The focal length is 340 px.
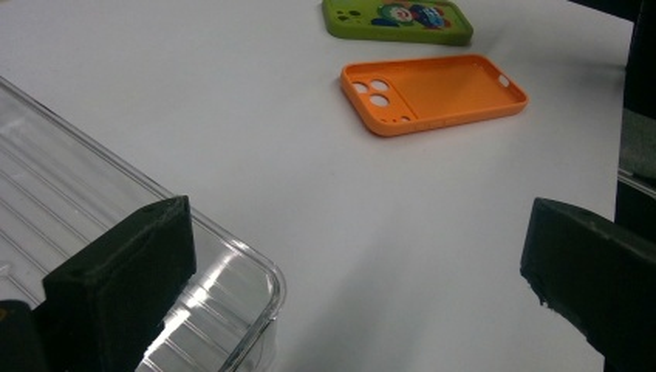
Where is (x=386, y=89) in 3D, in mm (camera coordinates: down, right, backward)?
(-80, 48, -278)

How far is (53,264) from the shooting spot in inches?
6.35

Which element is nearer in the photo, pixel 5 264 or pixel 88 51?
pixel 5 264

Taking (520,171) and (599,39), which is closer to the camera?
(520,171)

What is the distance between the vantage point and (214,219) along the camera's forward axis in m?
0.187

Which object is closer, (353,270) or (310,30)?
(353,270)

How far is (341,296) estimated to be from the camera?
0.557 feet

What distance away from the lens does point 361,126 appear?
24.8 centimetres

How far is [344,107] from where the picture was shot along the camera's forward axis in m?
0.258

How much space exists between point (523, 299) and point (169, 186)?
0.209 metres

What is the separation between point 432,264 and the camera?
0.615 feet

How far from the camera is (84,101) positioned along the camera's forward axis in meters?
0.229

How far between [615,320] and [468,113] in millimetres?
219

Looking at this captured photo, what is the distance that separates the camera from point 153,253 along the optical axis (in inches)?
2.71

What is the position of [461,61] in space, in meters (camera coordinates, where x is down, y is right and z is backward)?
(-0.117, 0.126, -0.314)

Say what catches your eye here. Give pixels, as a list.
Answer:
- clear tray (93, 225)

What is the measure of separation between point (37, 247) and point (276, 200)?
12.0 cm

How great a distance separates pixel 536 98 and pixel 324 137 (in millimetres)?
208
